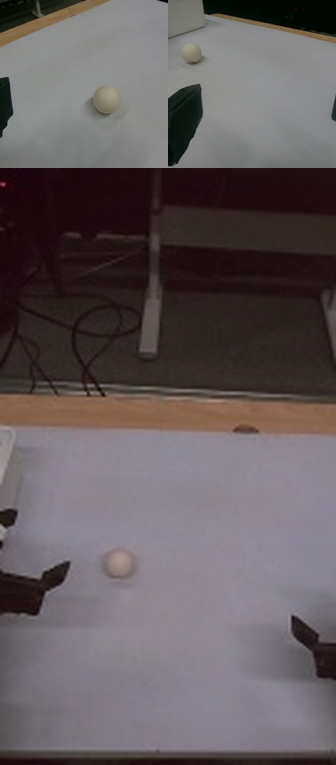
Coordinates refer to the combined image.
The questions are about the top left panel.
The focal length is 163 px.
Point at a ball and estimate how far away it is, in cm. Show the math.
Position in the image: (107, 99)
Edges: (92, 100), (121, 100)
Apparent size = 121 - 92 = 29 px
Physical size ≈ 4.0 cm
Distance = focal length * physical size / apparent size = 163 * 4.0 / 29 = 22.5 cm
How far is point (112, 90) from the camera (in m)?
0.23
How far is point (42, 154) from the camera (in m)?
0.20
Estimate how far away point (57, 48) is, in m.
0.36
